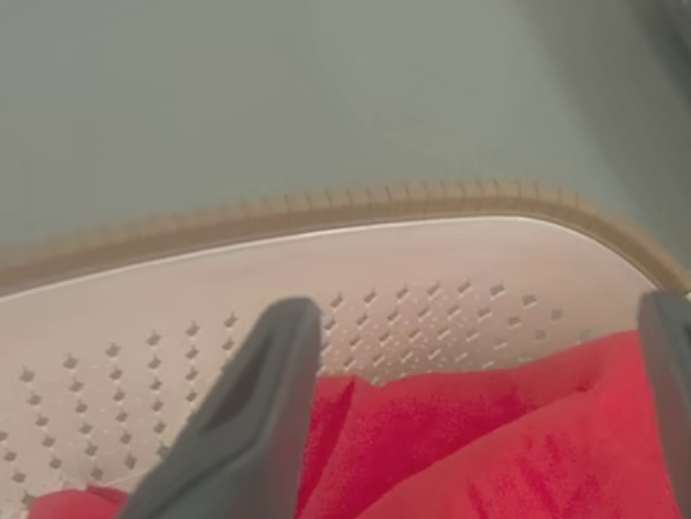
(1) Which sits closer to the camera, point (404, 102) or point (127, 413), in this frame?
Solution: point (127, 413)
(2) So which is further, point (664, 22) or point (620, 250)?
Solution: point (664, 22)
(3) distance from camera to point (638, 93)?
Solution: about 54.0 centimetres
(4) Need depth of point (435, 84) from the camera.
Solution: about 50.8 centimetres
(5) What distance separates point (85, 402) from the camera?
Solution: about 28.8 centimetres
